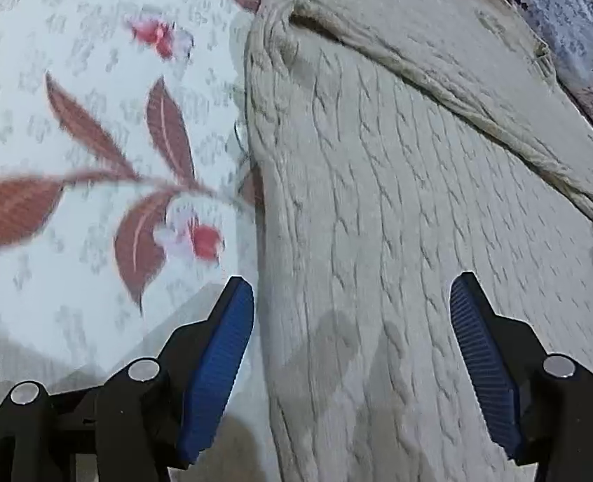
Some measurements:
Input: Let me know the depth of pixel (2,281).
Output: It's 0.09 m away.
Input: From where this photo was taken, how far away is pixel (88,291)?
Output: That's 0.10 m.
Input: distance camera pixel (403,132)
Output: It's about 0.20 m away.
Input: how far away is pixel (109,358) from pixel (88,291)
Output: The distance is about 0.02 m.
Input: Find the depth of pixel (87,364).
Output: Estimated at 0.10 m.
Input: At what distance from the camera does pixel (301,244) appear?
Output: The camera is 0.14 m from pixel (301,244).
